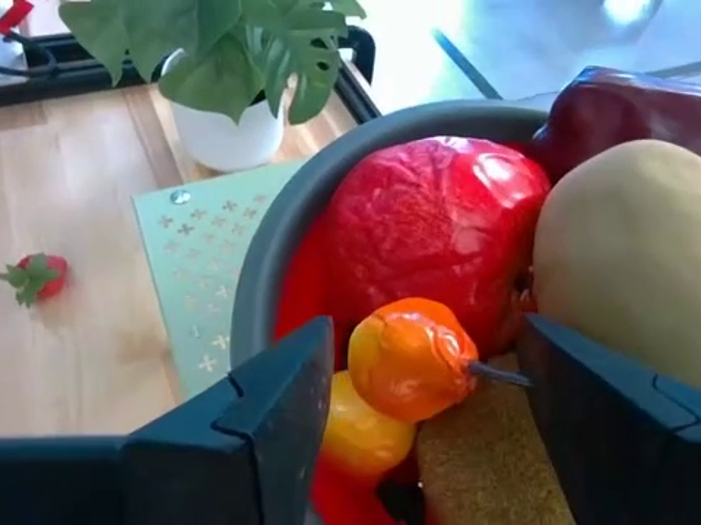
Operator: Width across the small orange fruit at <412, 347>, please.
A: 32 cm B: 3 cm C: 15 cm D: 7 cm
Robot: B: 3 cm
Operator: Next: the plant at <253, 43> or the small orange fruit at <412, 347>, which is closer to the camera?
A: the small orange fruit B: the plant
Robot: A: the small orange fruit
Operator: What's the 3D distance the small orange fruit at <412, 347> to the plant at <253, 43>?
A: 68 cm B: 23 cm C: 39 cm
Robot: B: 23 cm
